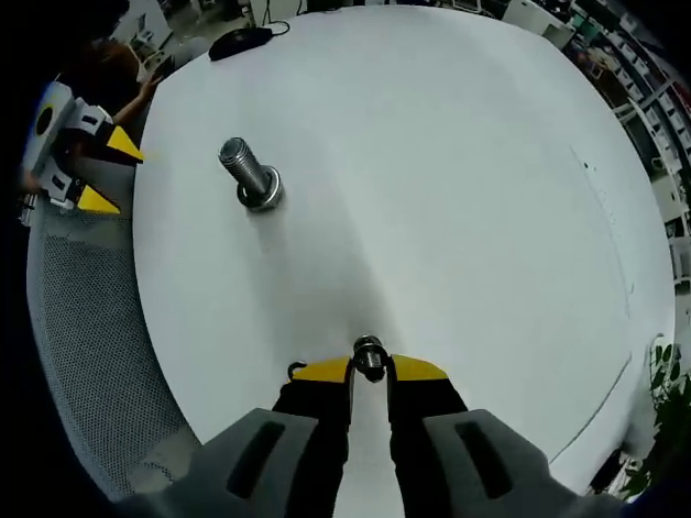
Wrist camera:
Estimate the camera's range to the desk at 457,191. I need it in cm.
Answer:
Around 17.3 cm.
Between the small stud at 369,355 and the spot at 358,118, which is further from where the shot was taken?
Answer:
the spot at 358,118
Is the spot at 421,352 in excess of 32 cm from the lens? Return a boolean.
Answer:
false
